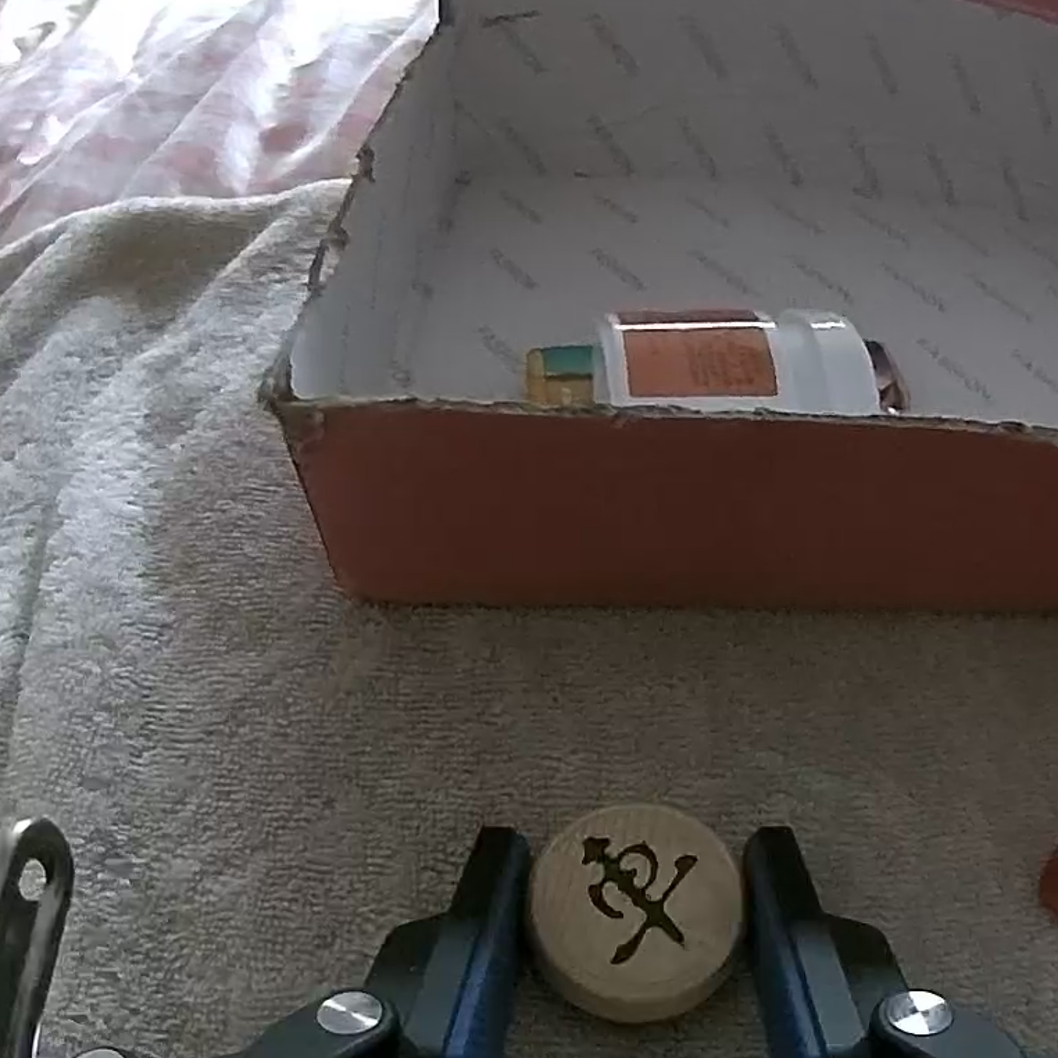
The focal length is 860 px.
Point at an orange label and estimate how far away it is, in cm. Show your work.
Position in the image: (690, 354)
Opposite edges: (624, 356), (771, 356)
Span in pixels = 771 − 624 = 147 px
True span ≈ 2.3 cm
Depth = focal length × true span / span in pixels = 860 × 2.3 / 147 = 13.5 cm
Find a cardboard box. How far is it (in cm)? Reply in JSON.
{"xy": [1029, 179], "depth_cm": 23.2}
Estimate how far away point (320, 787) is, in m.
0.13
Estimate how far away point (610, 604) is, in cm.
14.8
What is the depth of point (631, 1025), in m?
0.11
